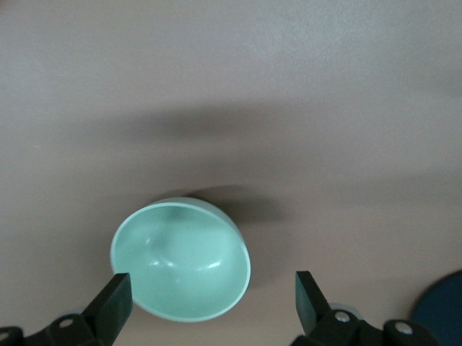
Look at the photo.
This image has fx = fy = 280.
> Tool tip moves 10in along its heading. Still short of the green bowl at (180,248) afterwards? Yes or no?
no
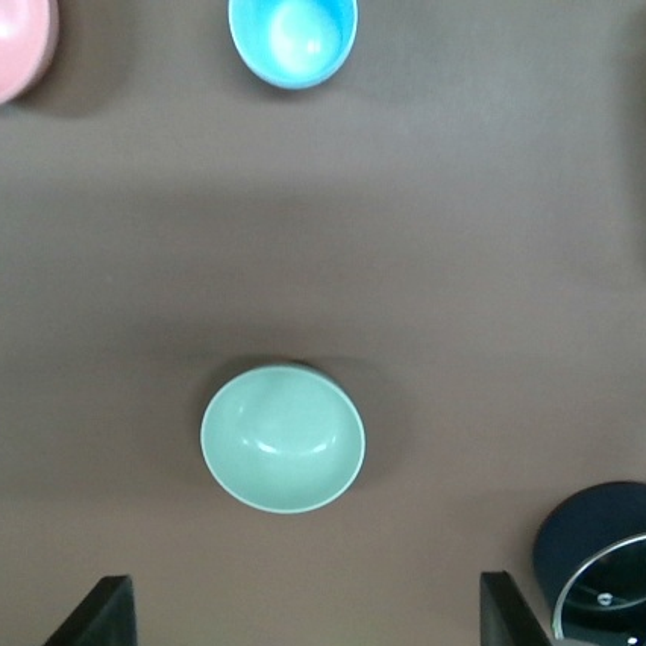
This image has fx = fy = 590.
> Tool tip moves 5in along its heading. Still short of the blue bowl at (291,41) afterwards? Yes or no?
yes
